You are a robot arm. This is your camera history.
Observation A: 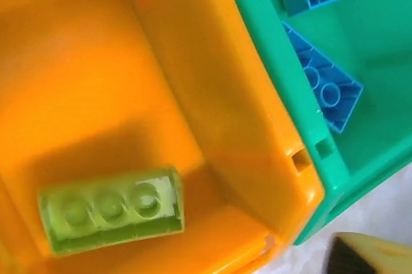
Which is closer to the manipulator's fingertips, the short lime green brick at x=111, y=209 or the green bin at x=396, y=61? short lime green brick
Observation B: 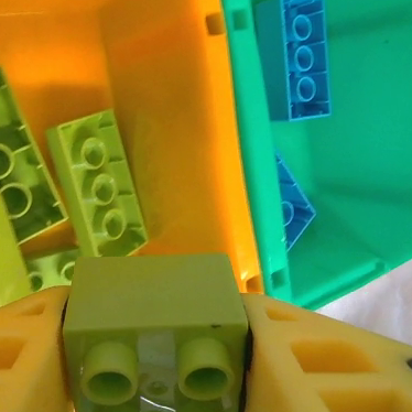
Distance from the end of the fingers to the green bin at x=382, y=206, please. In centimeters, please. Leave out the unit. 18.1
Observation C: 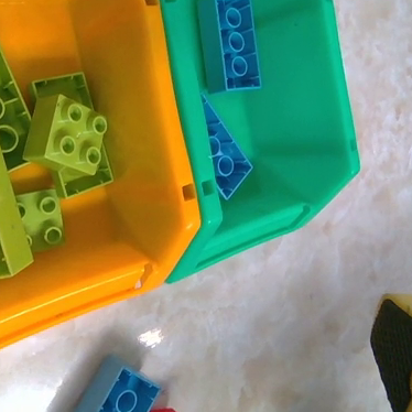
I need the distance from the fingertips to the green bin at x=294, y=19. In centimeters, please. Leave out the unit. 22.6
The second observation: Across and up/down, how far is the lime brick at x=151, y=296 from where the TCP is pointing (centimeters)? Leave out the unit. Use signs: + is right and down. (-0.1, -1.5)
